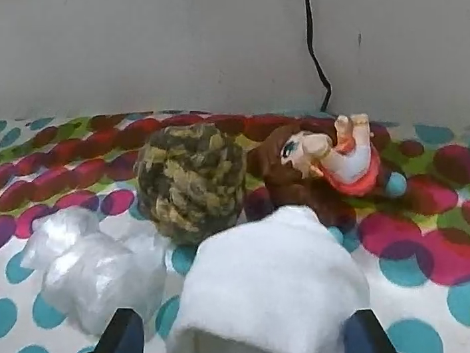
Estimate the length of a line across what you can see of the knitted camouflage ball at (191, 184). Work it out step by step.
Physical size ≈ 4.4 cm
Edges: (137, 184), (244, 184)
Apparent size = 244 - 137 = 107 px
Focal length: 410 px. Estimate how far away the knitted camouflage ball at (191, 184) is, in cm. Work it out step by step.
Distance = focal length × physical size / apparent size = 410 × 4.4 / 107 = 16.9 cm
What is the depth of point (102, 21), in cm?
20.6
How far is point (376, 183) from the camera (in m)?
0.176
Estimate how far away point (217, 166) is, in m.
0.162
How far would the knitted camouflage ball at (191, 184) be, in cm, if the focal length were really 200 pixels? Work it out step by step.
Distance = focal length × physical size / apparent size = 200 × 4.4 / 107 = 8.2 cm
